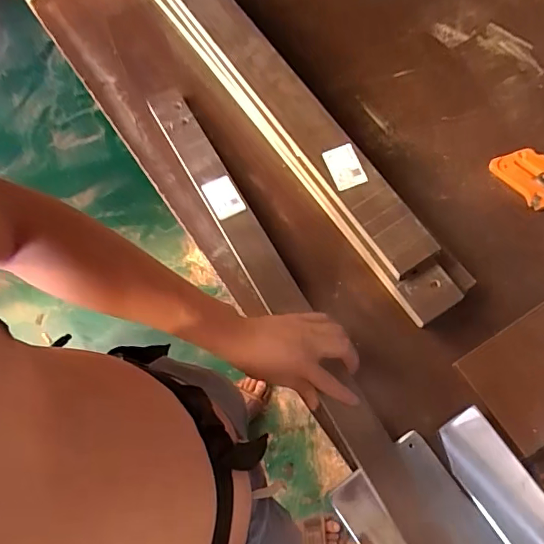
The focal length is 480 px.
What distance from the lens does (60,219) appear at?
48.7 centimetres

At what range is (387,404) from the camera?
59.6 cm

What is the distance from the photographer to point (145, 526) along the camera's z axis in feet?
1.139

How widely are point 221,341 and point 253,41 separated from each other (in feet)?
1.489

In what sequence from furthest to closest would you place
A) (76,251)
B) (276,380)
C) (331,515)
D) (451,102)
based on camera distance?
(331,515), (451,102), (276,380), (76,251)

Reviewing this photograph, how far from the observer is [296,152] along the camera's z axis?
0.676m

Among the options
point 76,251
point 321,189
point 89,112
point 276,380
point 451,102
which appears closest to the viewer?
point 76,251

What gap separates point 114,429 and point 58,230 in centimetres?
21.2

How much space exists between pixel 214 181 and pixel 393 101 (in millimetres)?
304

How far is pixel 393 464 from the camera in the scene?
54.7 cm

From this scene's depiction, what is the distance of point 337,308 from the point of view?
0.673m

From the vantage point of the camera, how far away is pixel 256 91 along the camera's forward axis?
73.1 centimetres

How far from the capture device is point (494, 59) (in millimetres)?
774

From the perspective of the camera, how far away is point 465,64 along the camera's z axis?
0.784m

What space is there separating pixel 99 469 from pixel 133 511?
44 millimetres

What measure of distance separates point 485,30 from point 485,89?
12.4cm

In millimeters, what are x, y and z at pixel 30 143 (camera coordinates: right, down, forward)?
(-874, -453, 2013)

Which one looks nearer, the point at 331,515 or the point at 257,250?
the point at 257,250

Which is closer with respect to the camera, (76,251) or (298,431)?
(76,251)

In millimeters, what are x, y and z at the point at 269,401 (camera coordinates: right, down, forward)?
(-5, 404, 1468)

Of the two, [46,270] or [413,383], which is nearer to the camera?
[46,270]

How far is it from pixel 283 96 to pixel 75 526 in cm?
58.5

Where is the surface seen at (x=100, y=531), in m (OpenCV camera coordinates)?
(-0.111, 0.169, 0.309)
